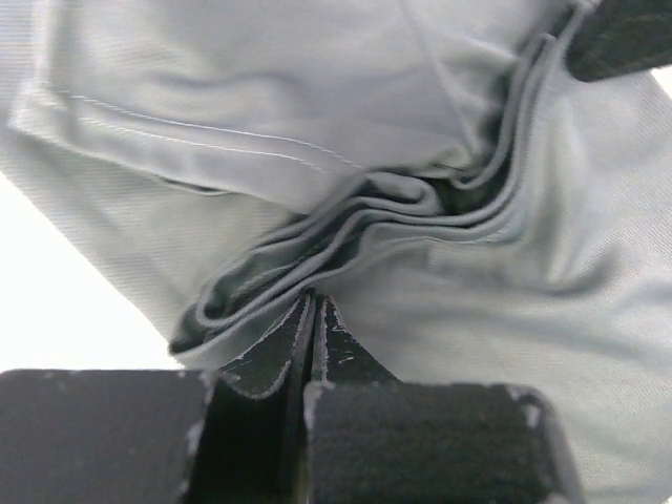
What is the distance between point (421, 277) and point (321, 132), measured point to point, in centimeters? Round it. 6
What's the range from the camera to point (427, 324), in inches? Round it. 6
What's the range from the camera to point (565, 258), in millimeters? 156
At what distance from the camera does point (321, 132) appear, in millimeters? 132
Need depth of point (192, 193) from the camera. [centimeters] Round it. 15
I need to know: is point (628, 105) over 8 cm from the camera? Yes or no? yes
